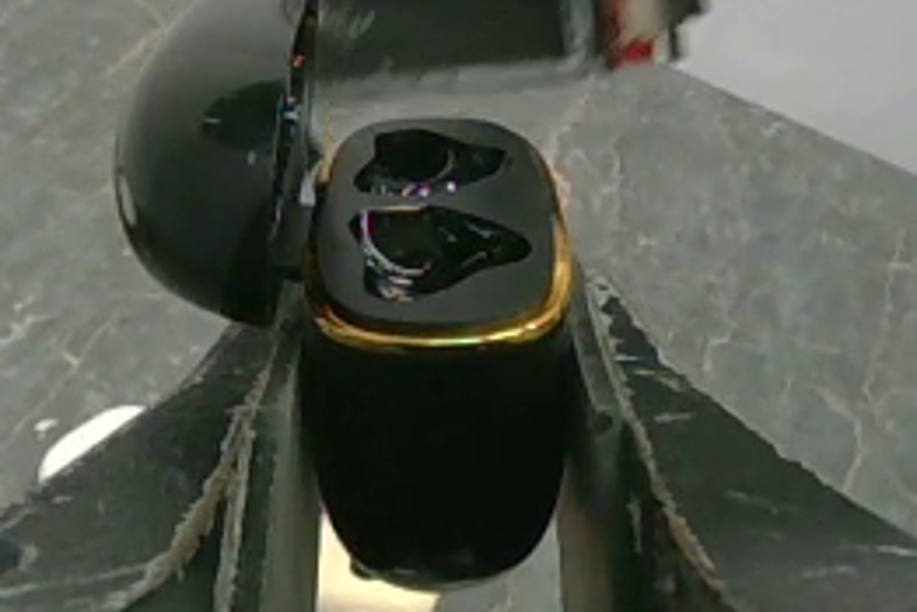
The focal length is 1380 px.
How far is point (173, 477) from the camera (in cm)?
9.1
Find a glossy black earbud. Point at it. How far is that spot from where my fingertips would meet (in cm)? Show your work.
Where the fingertips would meet: pixel (448, 301), depth ≈ 14.9 cm
Glossy black earbud: pixel (215, 124), depth ≈ 12.6 cm
Forward = object depth − fingertip depth = 12.6 − 14.9 = -2.3 cm
Right of the fingertips ≈ -2.1 cm
Down from the fingertips ≈ -1.9 cm
Straight-line distance = √(forward² + right² + down²) = √((-2.3)² + (-2.1)² + (-1.9)²) = 3.6 cm
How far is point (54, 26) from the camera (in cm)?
81.2
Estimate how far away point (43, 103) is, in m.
0.737
